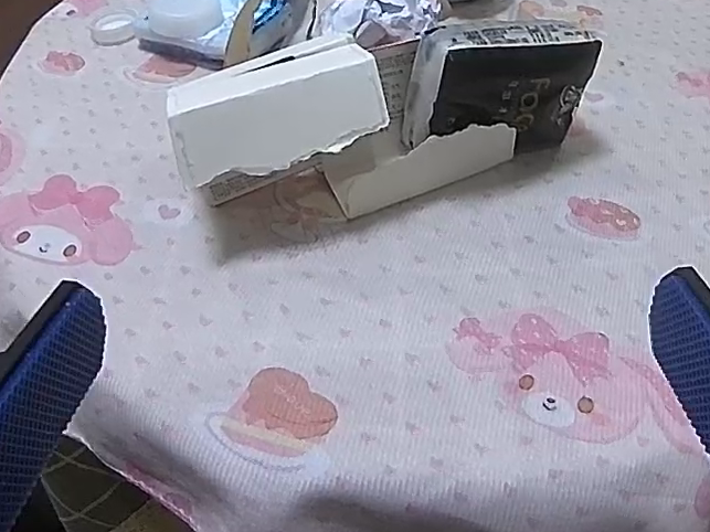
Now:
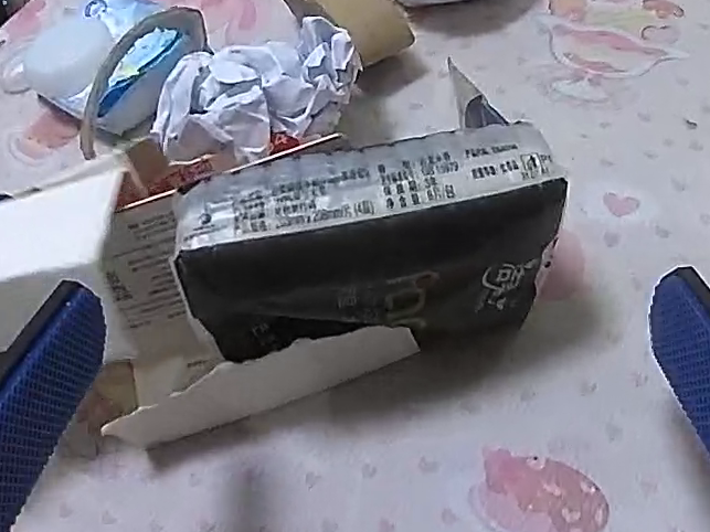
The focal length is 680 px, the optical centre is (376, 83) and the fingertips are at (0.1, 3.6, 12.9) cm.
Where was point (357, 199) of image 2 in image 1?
[521, 36]
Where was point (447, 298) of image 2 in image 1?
[546, 103]
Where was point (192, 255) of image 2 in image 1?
[454, 53]
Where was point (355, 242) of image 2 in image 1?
[518, 58]
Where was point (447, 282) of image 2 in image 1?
[550, 89]
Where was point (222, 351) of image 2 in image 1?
[431, 130]
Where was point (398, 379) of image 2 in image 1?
[496, 176]
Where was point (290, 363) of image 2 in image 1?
[451, 152]
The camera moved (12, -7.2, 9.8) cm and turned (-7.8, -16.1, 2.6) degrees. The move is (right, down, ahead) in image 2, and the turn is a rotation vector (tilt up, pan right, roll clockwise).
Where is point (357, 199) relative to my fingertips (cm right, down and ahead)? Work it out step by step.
Match in image 1: (521, 36)
Lens distortion: small
With the camera's turn undone = (521, 36) rotated by (7.8, 16.1, -2.6) degrees = (741, -82)
Shift in x = 741 - 357 = 384 px
Pixels from centre = 741 - 376 = 365 px
Depth = (focal length × move right - pixels from centre × move ahead) / shift = (680 × 12 - 365 × 9.8) / 384 = (8160 - 3577) / 384 = 4583 / 384 = 11.9 cm
Right of the camera = (x - centre x) × depth / focal length = (357 - 376) × 11.9 / 680 = -0.3 cm
Down from the camera = (y - centre y) × depth / focal length = (199 - 83) × 11.9 / 680 = 2.0 cm
From the fingertips = (right, down, depth) - fingertips = (-0.3, 2.0, 11.9) - (0.1, 3.6, 12.9) = (-0.4, -1.6, -1.0) cm
Is that point where the fingertips would close? no
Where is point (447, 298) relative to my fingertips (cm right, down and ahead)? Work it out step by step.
Match in image 1: (546, 103)
Lens distortion: small
With the camera's turn undone = (546, 103) rotated by (7.8, 16.1, -2.6) degrees = (772, -7)
Shift in x = 772 - 447 = 325 px
Pixels from centre = 772 - 376 = 396 px
Depth = (focal length × move right - pixels from centre × move ahead) / shift = (680 × 12 - 396 × 9.8) / 325 = (8160 - 3880.8) / 325 = 4279.2 / 325 = 13.2 cm
Right of the camera = (x - centre x) × depth / focal length = (447 - 376) × 13.2 / 680 = 1.4 cm
Down from the camera = (y - centre y) × depth / focal length = (298 - 83) × 13.2 / 680 = 4.2 cm
From the fingertips = (right, down, depth) - fingertips = (1.4, 4.2, 13.2) - (0.1, 3.6, 12.9) = (1.3, 0.6, 0.3) cm
Is that point where the fingertips would close? yes
